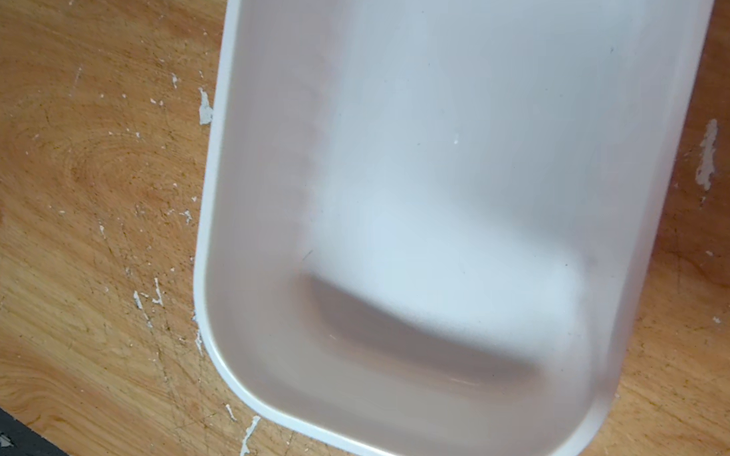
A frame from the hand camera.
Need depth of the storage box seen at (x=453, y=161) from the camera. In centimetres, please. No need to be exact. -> 22 cm, roughly.
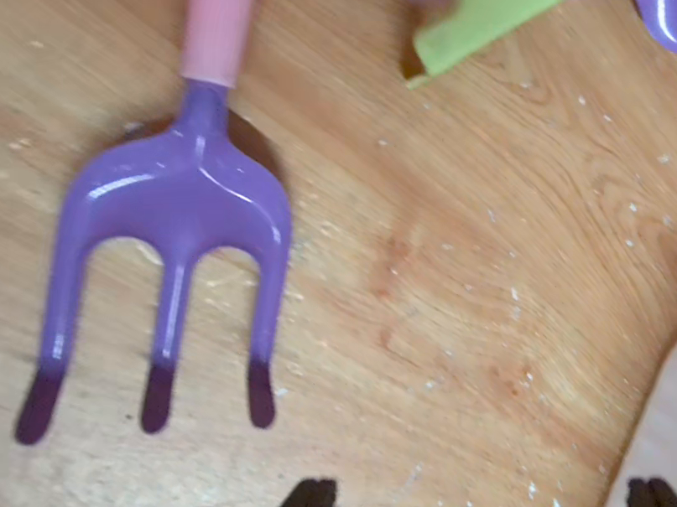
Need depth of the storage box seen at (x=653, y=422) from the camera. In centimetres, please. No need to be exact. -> 28 cm, roughly.
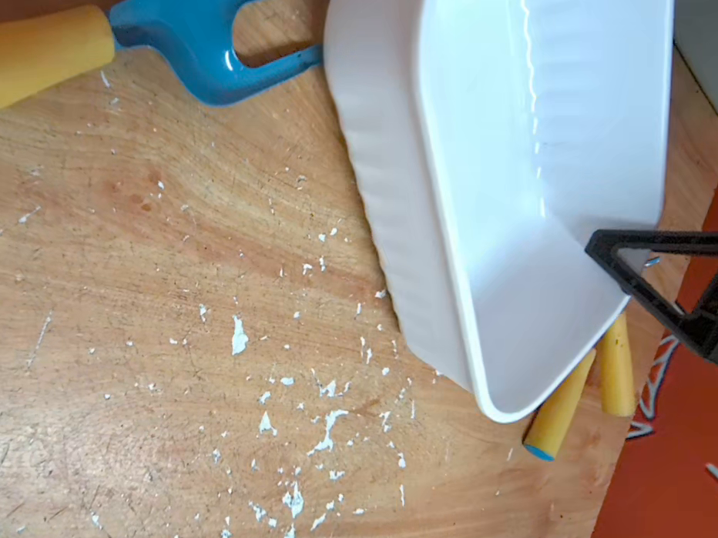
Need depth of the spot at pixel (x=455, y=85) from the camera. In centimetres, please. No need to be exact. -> 32 cm, roughly.
